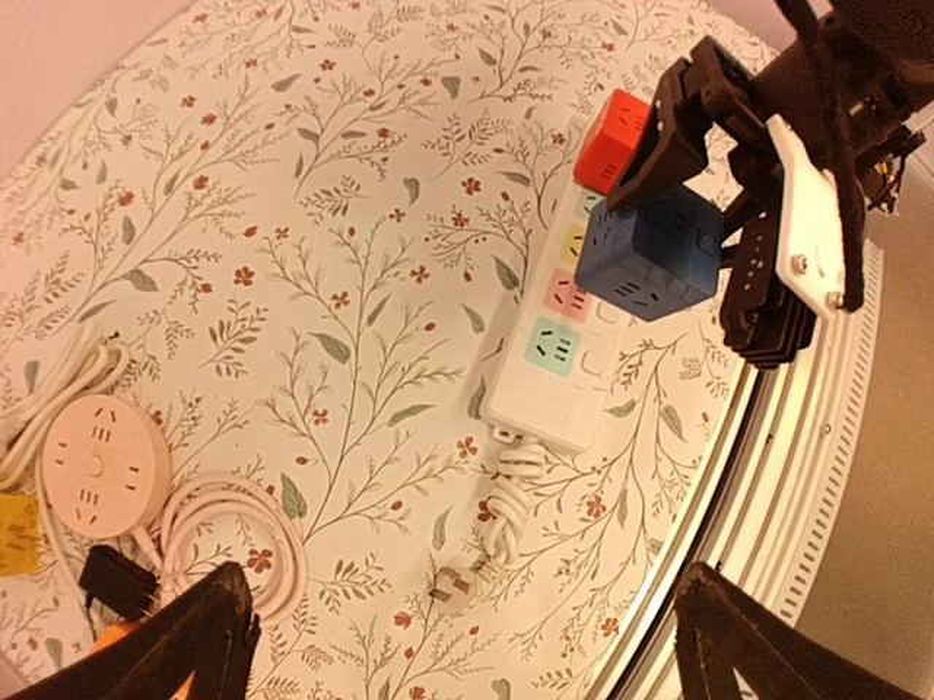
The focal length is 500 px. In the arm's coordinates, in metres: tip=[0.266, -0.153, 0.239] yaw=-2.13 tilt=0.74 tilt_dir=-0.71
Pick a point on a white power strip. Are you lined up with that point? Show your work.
White power strip: pixel (546, 394)
Where the gripper would land if lowered vertically: (414, 523)
Gap right in the image ~ 0.084 m
Gap up in the image ~ 0.086 m
Image right, in the arm's axes = (cos(yaw), sin(yaw)) = (cos(-2.13), sin(-2.13)) = (-0.531, -0.848)
Image up, in the arm's axes = (-sin(yaw), cos(yaw)) = (0.848, -0.531)
Move = gap right * image right + gap up * image up = 0.084 * (-0.531, -0.848) + 0.086 * (0.848, -0.531) = (0.028, -0.117) m
New position = tip + move = (0.266, -0.153) + (0.028, -0.117) = (0.294, -0.270) m
Distance to move = sqrt(0.028**2 + (-0.117)**2) = 0.120 m
Lined up (within 0.02 m)? 0.120 >= 0.02, so no
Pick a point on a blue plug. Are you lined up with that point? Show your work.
Blue plug: pixel (650, 255)
Where the gripper would land if lowered vertically: (414, 523)
Gap right in the image ~ 0.105 m
Gap up in the image ~ 0.132 m
Image right, in the arm's axes = (cos(yaw), sin(yaw)) = (cos(-2.13), sin(-2.13)) = (-0.531, -0.848)
Image up, in the arm's axes = (-sin(yaw), cos(yaw)) = (0.848, -0.531)
Move = gap right * image right + gap up * image up = 0.105 * (-0.531, -0.848) + 0.132 * (0.848, -0.531) = (0.056, -0.159) m
New position = tip + move = (0.266, -0.153) + (0.056, -0.159) = (0.322, -0.312) m
Distance to move = sqrt(0.056**2 + (-0.159)**2) = 0.169 m
Lined up (within 0.02 m)? 0.169 >= 0.02, so no
